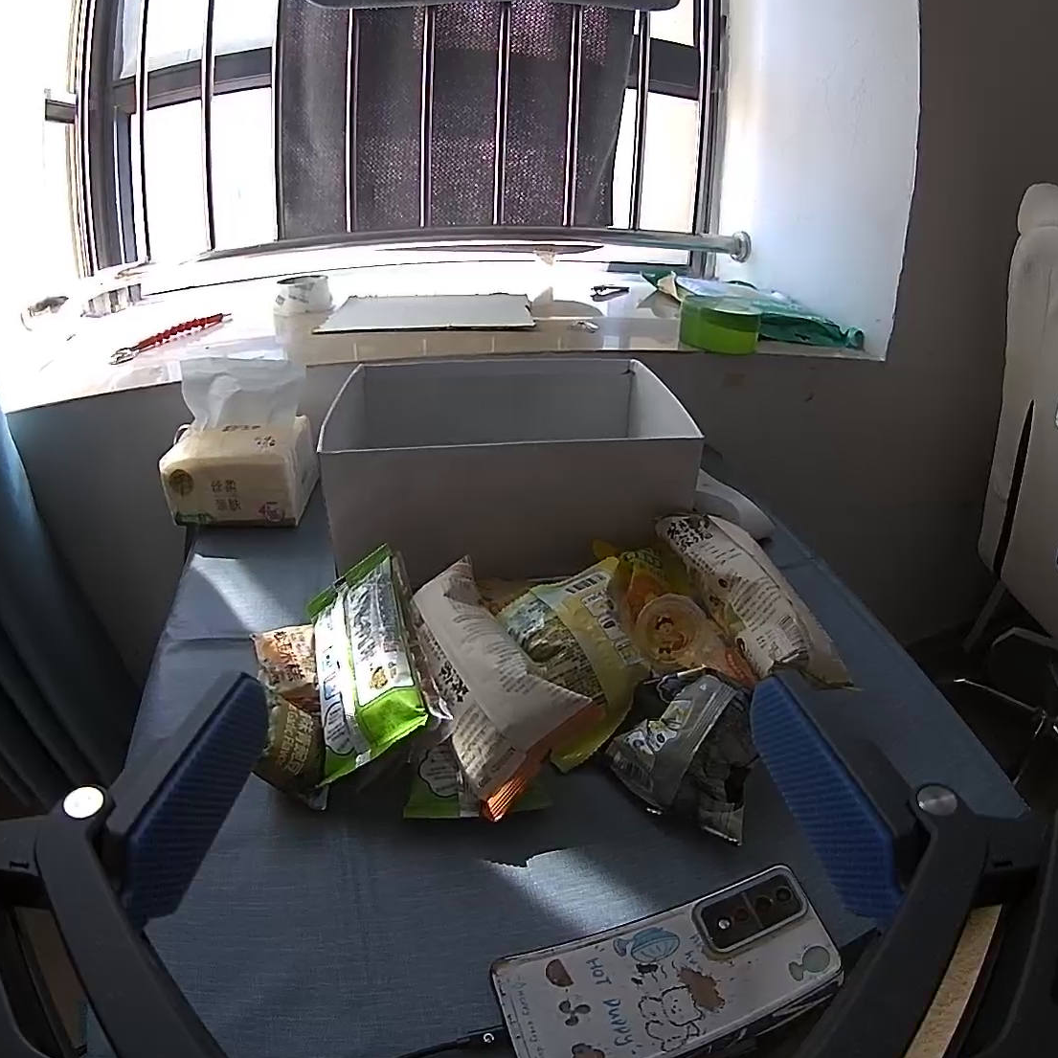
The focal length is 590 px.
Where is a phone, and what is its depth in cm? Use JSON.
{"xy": [686, 980], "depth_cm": 19.5}
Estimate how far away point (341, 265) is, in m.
0.930
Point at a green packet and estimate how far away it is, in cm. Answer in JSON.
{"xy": [362, 639], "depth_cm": 33.1}
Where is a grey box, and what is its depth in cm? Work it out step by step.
Location: (511, 461)
Edge pixels: (321, 480), (700, 456)
Size in the image = sqrt((700 - 321)^2 + (480 - 456)^2) = 380 px
Real size: about 28.2 cm
Depth = focal length * real size / size in the image = 590 * 28.2 / 380 = 43.8 cm
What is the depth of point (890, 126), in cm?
58.1
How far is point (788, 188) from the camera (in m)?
0.853
